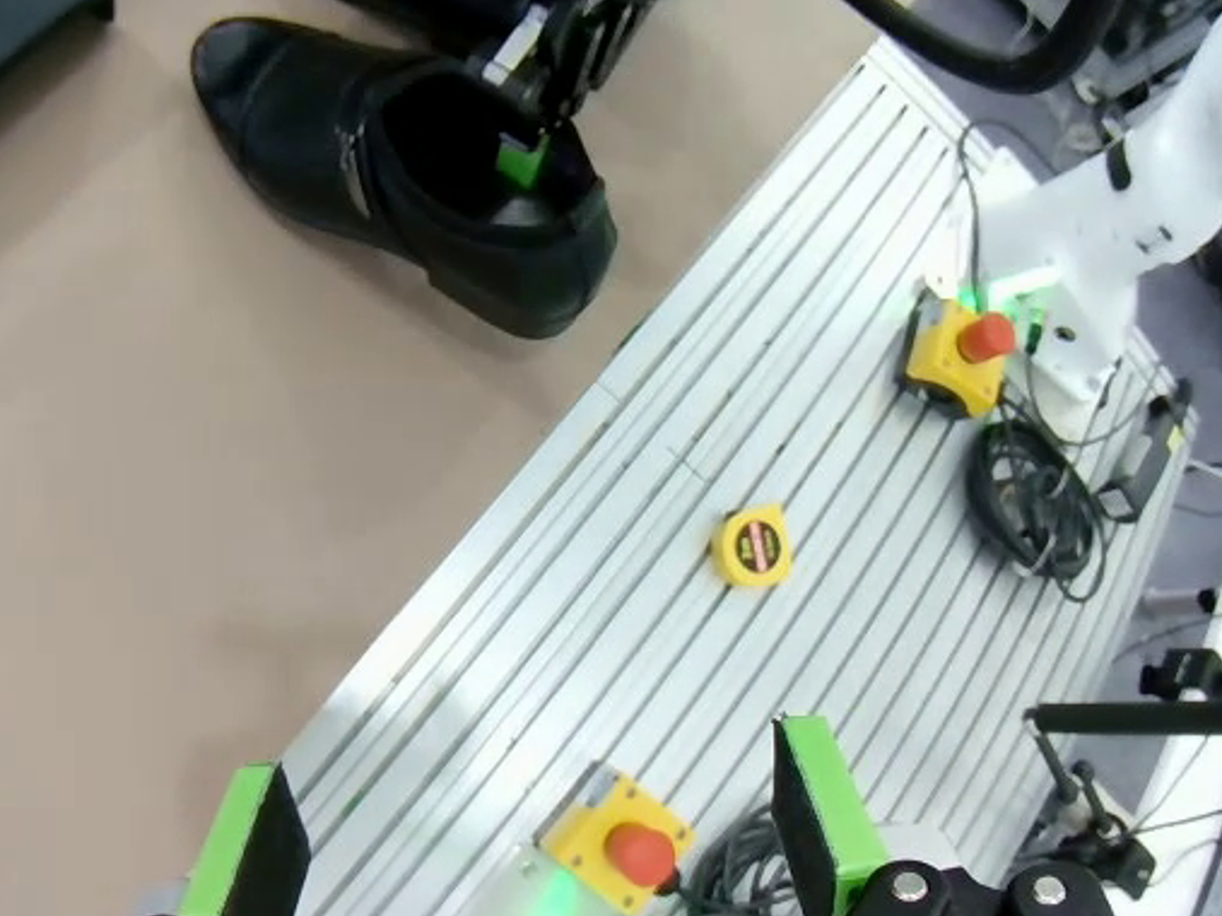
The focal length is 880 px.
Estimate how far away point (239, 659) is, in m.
0.424
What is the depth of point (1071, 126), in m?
1.946
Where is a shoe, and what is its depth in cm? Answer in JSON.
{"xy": [365, 143], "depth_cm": 37.3}
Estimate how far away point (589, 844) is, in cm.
54.1
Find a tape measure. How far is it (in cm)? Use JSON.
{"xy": [750, 545], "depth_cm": 63.9}
